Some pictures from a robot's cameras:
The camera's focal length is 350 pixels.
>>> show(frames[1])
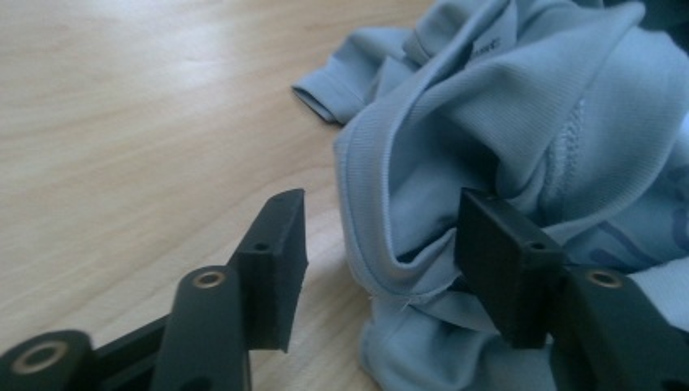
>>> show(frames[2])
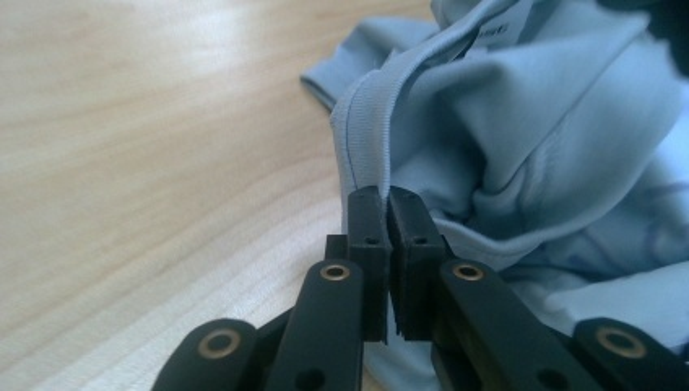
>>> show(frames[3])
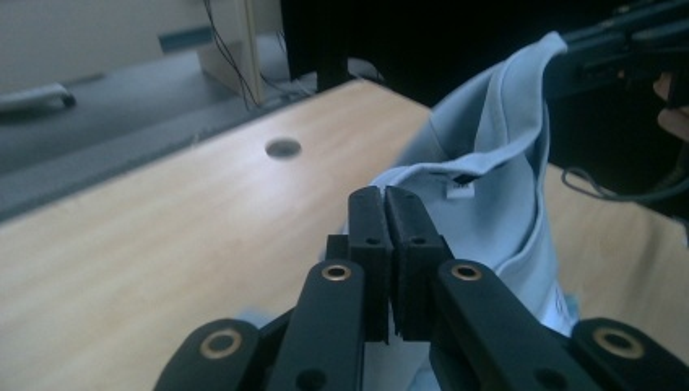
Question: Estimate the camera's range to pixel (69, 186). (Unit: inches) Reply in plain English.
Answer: Somewhere near 46.6 inches.

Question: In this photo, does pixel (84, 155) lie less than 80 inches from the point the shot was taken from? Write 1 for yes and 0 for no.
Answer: 1

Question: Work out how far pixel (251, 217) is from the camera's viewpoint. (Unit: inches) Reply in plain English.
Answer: I'd estimate 15.5 inches.

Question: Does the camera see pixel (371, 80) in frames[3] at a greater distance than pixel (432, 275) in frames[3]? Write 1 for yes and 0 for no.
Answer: 1

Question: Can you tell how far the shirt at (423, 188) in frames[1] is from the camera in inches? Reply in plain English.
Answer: The camera is 4.1 inches from the shirt at (423, 188) in frames[1].

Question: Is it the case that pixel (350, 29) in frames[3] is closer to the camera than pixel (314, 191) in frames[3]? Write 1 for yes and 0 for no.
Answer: 0

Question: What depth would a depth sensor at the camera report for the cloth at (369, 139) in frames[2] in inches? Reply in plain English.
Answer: Approximately 4.0 inches.

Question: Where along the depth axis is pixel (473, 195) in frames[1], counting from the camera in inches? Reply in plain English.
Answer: The camera is 3.5 inches from pixel (473, 195) in frames[1].

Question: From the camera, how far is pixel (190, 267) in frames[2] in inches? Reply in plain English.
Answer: 5.7 inches.

